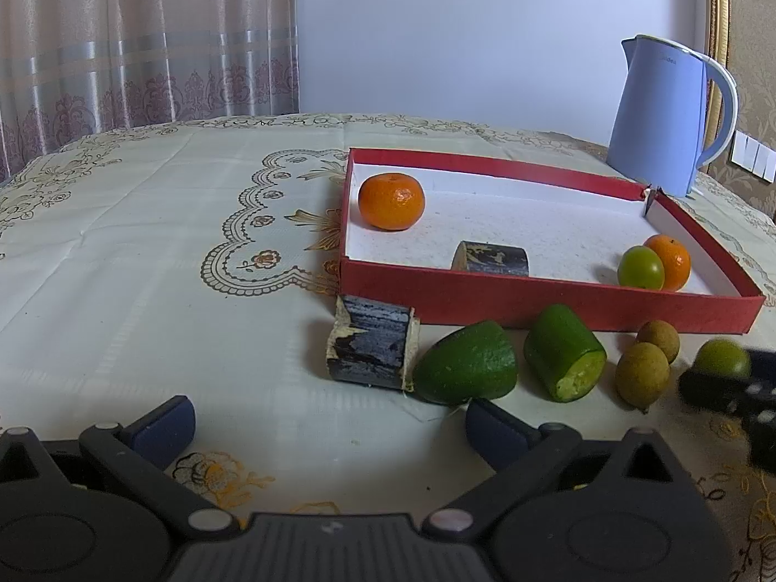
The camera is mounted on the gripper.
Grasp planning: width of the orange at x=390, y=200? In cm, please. 4.4cm or so.
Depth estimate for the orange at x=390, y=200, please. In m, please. The orange at x=390, y=200 sits about 0.255m away.
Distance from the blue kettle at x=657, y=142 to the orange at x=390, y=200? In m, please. Somewhere around 0.474m.
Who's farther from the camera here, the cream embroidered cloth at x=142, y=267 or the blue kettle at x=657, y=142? The blue kettle is farther.
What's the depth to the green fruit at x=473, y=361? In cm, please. 14.6cm, roughly.
